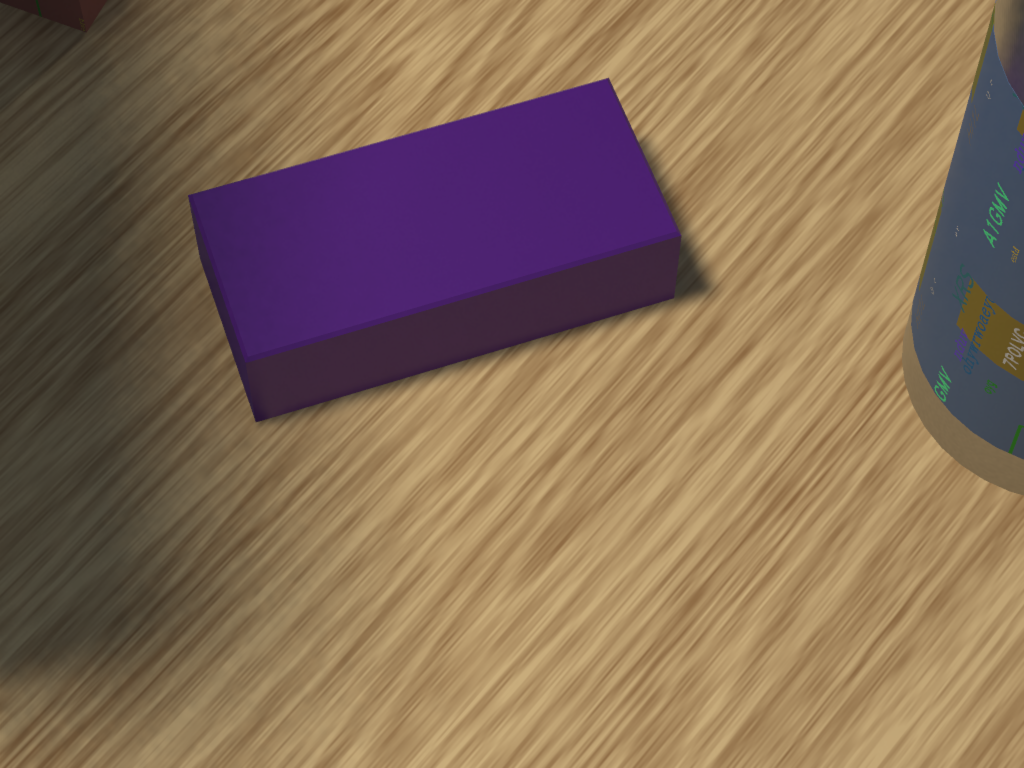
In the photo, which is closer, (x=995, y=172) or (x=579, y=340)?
(x=995, y=172)

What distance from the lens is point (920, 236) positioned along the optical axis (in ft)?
1.87

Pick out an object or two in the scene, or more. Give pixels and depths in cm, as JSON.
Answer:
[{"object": "block", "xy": [435, 247], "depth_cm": 53.5}]

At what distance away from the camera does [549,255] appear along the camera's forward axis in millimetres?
534

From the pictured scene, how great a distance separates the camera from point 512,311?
0.54 meters

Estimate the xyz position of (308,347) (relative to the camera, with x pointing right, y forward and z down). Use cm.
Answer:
(-4.3, 52.4, -0.8)

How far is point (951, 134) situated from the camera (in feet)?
1.92

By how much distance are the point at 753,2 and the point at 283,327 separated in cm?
15.7

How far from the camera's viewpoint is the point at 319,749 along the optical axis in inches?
19.90

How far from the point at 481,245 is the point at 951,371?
4.11 inches

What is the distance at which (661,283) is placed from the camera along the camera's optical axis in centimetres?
55.2

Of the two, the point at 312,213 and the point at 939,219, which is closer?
the point at 939,219

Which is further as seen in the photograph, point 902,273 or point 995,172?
point 902,273

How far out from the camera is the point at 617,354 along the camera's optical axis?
1.815 feet

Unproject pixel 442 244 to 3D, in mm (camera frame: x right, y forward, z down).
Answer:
(-15, 535, -30)

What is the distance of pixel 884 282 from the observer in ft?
1.85

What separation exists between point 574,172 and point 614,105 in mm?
21

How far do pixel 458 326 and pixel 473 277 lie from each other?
1.3 cm
